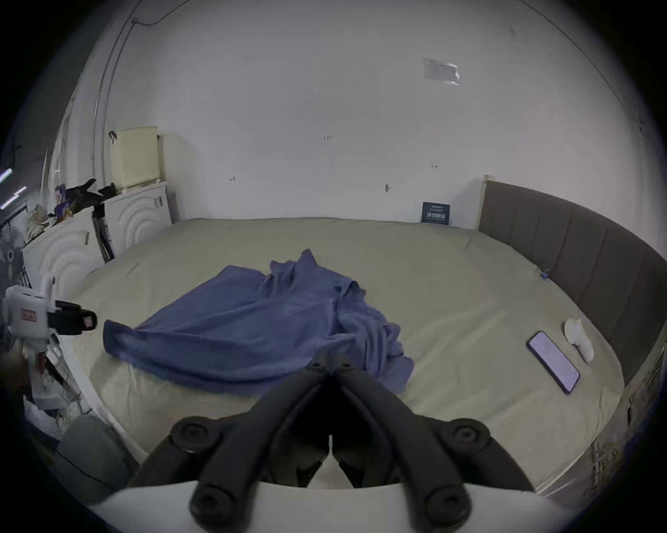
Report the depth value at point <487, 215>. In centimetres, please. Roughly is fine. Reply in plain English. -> The distance from the camera to point <487, 215> is 84 cm.
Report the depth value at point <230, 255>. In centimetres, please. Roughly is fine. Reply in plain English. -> The distance from the camera to point <230, 255> is 62 cm.
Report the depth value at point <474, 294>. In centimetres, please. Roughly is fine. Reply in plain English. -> The distance from the camera to point <474, 294> is 41 cm.
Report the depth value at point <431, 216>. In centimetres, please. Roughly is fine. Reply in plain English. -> The distance from the camera to point <431, 216> is 106 cm.
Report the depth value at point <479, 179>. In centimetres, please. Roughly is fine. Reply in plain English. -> The distance from the camera to point <479, 179> is 89 cm.
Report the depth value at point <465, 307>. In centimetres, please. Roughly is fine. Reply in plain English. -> The distance from the camera to point <465, 307> is 37 cm.
